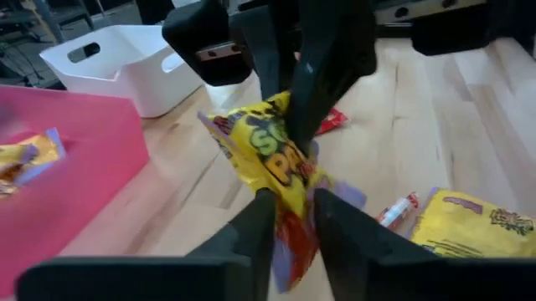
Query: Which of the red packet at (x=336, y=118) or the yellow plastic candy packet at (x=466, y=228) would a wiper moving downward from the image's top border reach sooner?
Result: the red packet
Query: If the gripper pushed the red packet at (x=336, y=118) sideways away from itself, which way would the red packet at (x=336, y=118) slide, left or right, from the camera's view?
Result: right
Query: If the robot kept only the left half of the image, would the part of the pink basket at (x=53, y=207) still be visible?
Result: yes
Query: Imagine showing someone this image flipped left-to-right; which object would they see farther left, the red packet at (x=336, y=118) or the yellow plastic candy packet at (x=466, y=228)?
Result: the yellow plastic candy packet
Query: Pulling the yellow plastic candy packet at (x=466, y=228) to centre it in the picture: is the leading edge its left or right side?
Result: left
